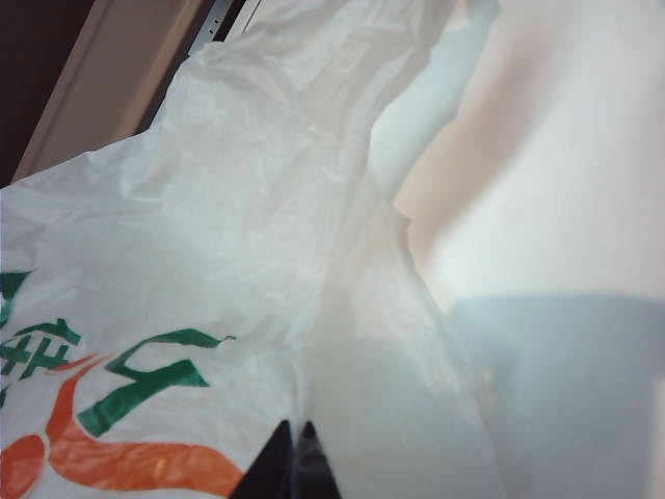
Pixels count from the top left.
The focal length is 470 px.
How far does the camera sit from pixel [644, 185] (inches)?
6 inches
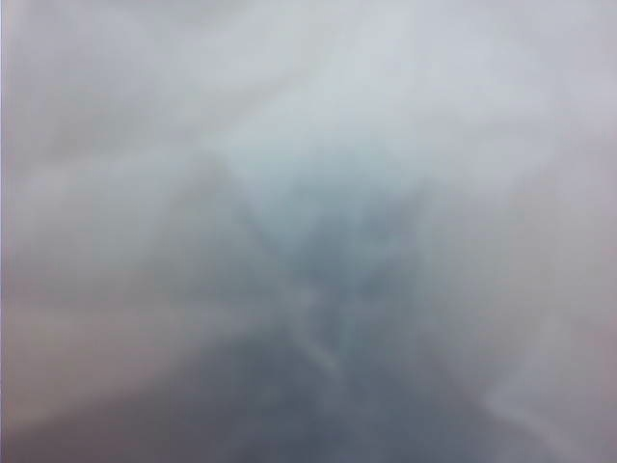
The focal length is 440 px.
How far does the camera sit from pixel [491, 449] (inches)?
3 inches
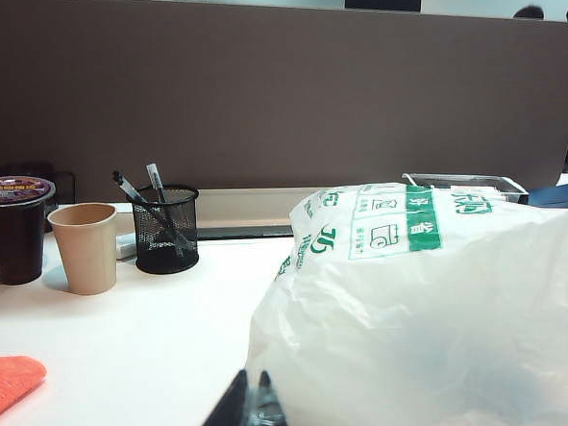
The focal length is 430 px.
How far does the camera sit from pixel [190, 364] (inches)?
16 inches
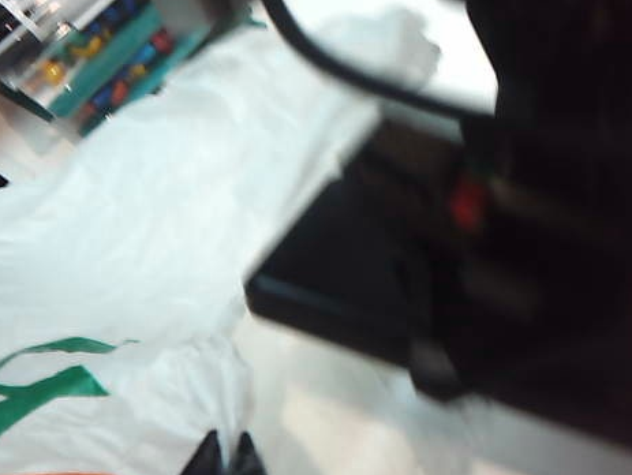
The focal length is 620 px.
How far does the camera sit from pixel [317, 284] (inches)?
7 inches
